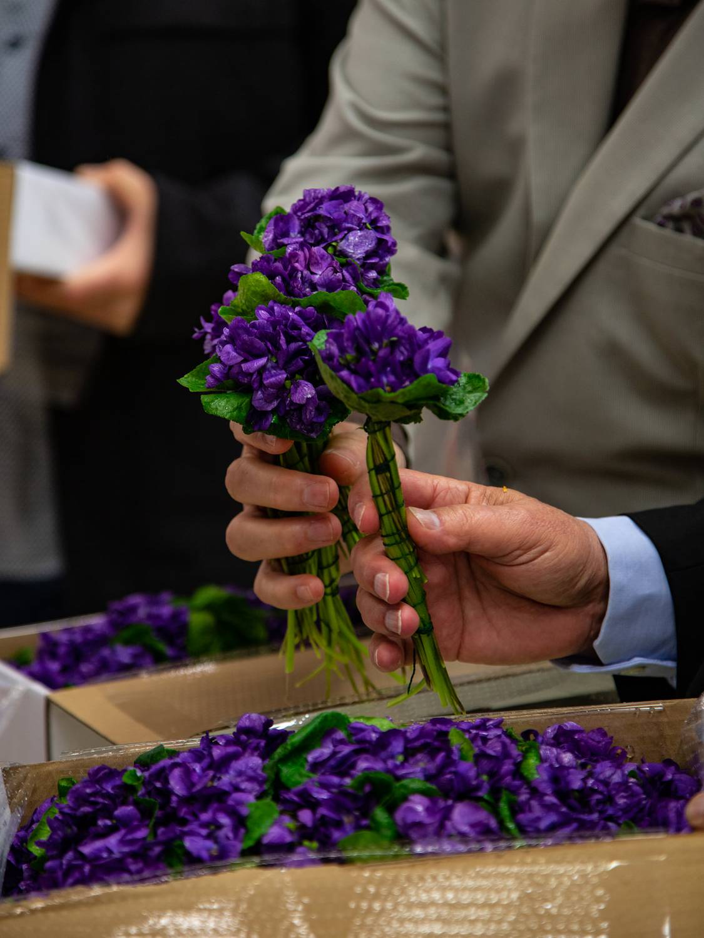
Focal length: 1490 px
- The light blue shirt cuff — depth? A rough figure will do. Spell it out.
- Twenty-nine inches
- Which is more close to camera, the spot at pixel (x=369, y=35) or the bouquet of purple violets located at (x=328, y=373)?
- The bouquet of purple violets located at (x=328, y=373)
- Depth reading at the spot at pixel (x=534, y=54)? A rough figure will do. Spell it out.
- Thirty-four inches
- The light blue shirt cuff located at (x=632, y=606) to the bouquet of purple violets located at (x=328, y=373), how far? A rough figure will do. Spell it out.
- Eight inches
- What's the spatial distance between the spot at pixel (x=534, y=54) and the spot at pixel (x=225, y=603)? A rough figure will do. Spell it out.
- Fifteen inches
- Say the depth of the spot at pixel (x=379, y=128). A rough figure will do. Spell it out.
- Thirty-six inches
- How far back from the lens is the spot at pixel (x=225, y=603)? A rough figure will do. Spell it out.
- Thirty-six inches
